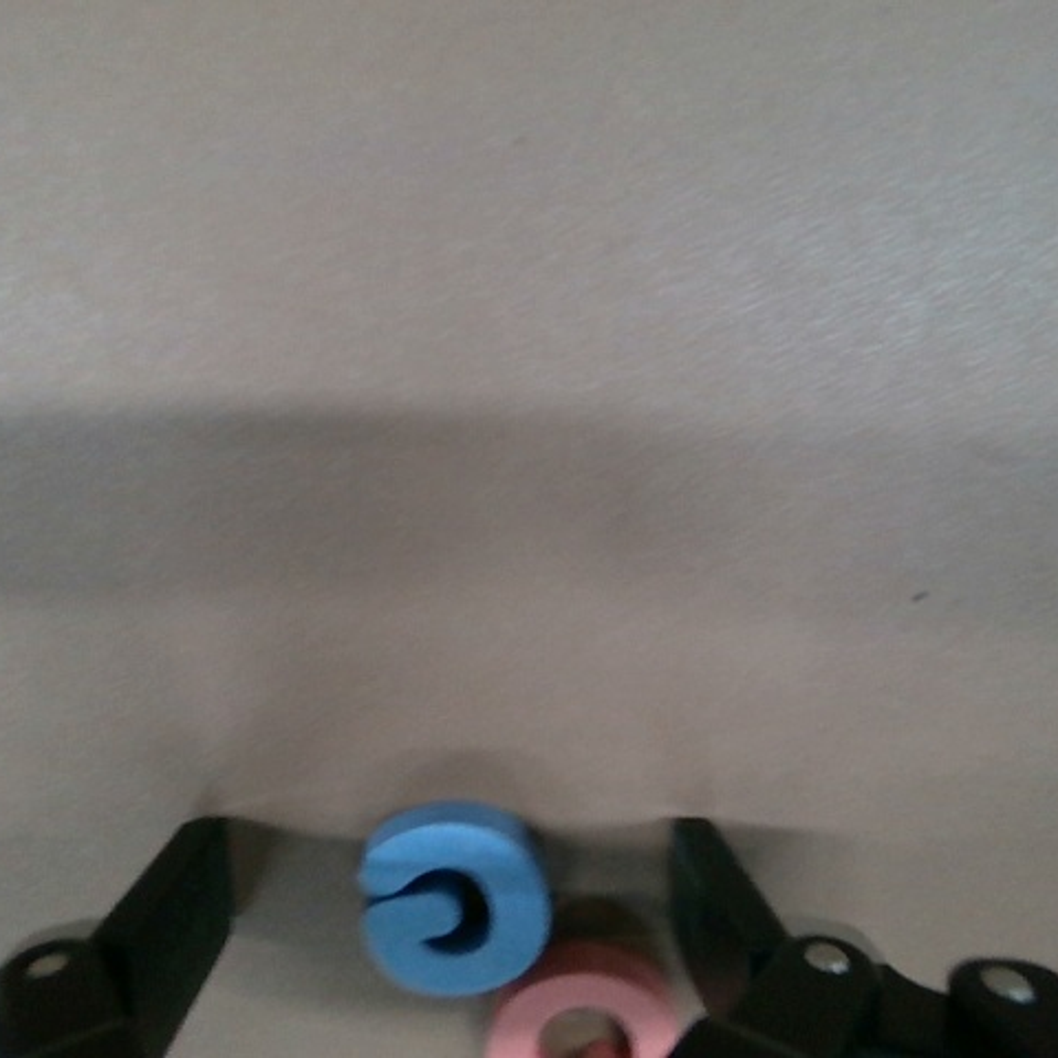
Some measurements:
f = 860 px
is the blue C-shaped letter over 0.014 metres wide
Yep

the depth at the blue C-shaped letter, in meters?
Its depth is about 0.144 metres.

